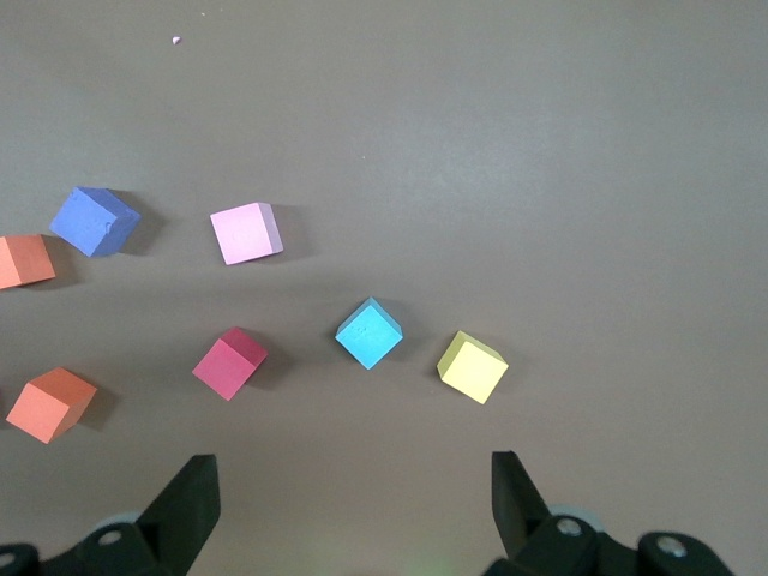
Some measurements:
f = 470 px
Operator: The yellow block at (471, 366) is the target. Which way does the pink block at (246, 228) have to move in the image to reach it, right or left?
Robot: right
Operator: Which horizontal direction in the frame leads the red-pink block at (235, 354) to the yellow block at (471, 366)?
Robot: right
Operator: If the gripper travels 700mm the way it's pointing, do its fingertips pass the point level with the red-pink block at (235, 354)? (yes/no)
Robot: yes
